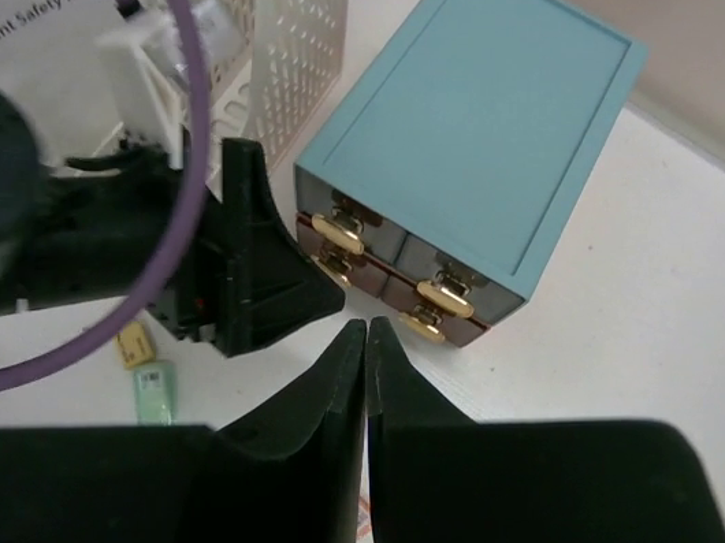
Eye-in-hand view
camera proximity point 557,190 vs the gold-handled drawers seen at 386,276 ... point 557,190
range to point 406,369 (cm) ... 10.3
distance between the gold-handled drawers seen at 386,276 and point 557,190 (cm) ... 13.3
camera distance point 367,231 minus point 353,346 (cm) ... 23.4
